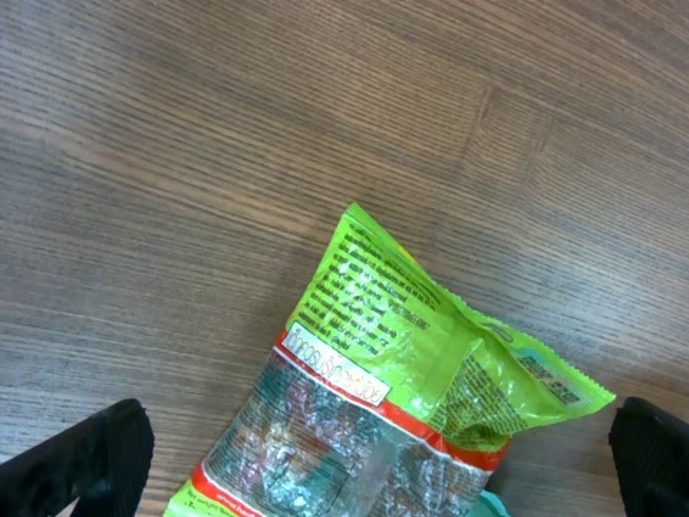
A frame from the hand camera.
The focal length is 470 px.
The lateral offset of the green packet from the gripper fingertips is 0.009 m right.
The gripper's remaining advance to be level with the green packet is 0.078 m.
